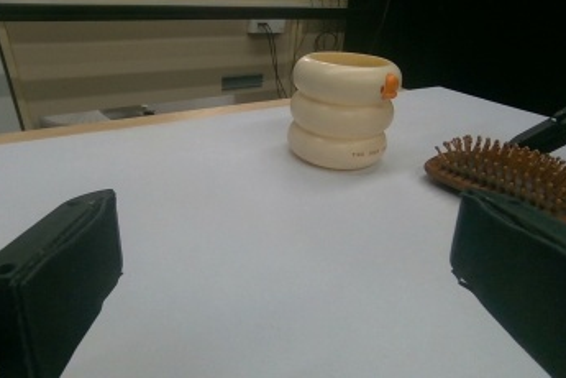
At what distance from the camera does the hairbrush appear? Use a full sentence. From where the picture was taken, the hairbrush is about 296 mm away.
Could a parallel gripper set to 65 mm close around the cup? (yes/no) no
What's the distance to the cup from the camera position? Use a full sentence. From the viewpoint of this photo, the cup is 322 mm away.
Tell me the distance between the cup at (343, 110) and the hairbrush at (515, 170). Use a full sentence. Going straight from the cup to the hairbrush covers 150 mm.
